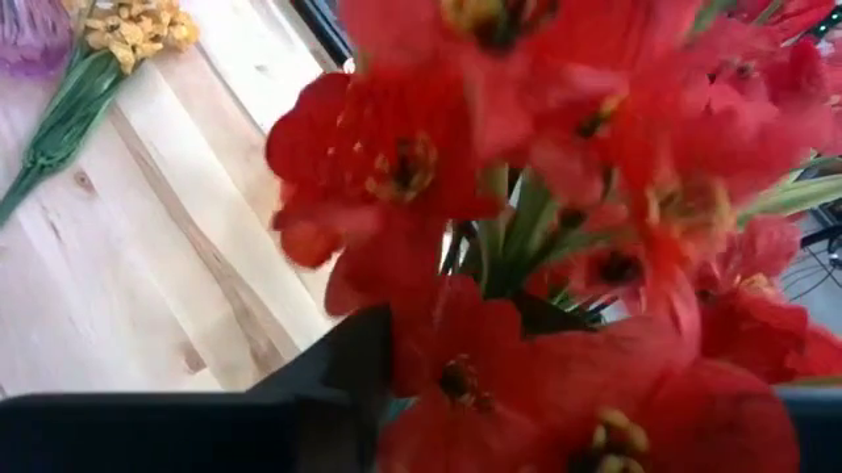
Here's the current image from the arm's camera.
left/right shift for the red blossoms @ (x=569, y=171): right 1.7 centimeters
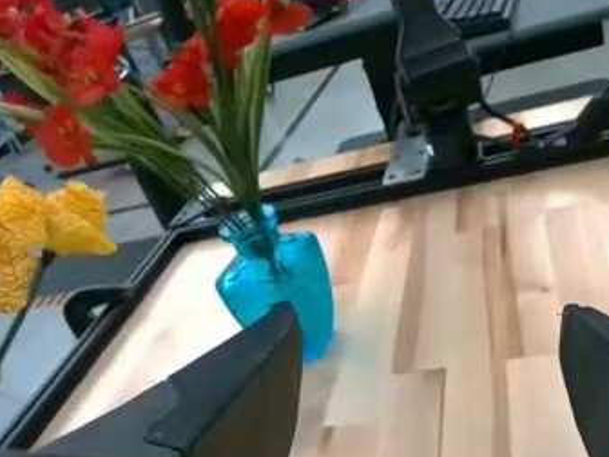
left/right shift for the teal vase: left 9.2 centimeters
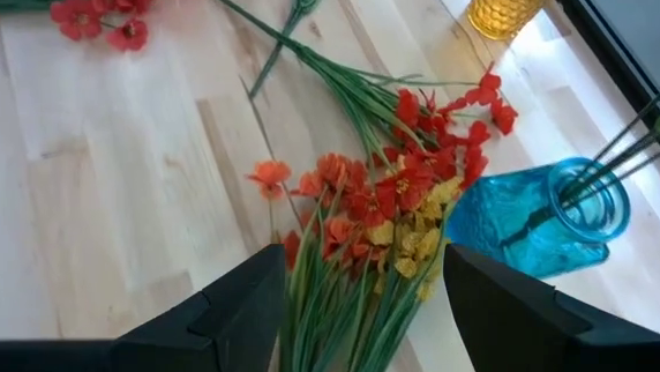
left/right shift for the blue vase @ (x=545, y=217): right 10.2 centimeters
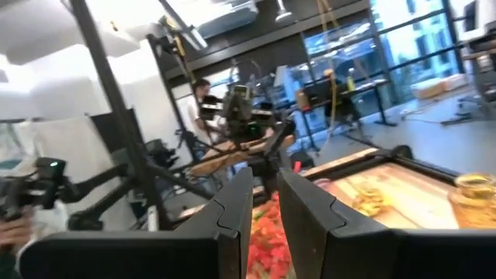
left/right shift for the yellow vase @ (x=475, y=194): right 29.6 centimeters
